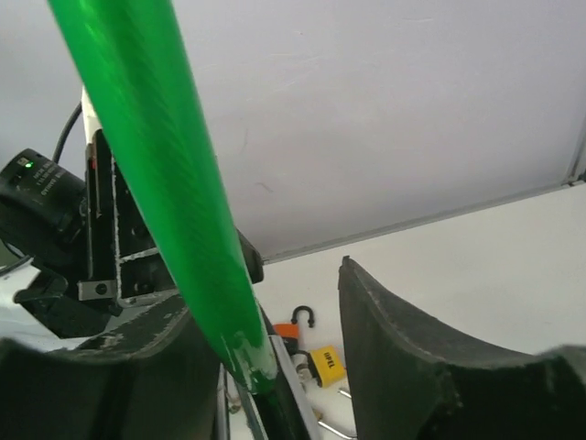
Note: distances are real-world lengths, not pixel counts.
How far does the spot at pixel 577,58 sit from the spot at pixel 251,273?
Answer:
72.4 centimetres
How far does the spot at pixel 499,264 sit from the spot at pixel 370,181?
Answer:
25.2 centimetres
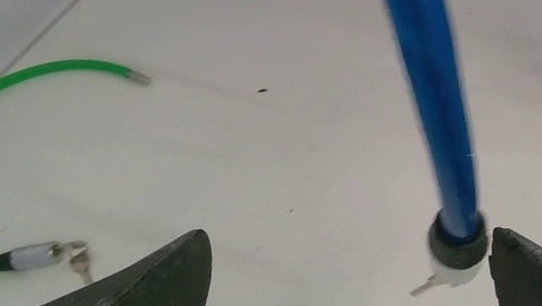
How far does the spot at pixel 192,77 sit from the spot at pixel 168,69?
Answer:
3.9 centimetres
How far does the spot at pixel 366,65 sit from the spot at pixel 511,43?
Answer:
16.7 centimetres
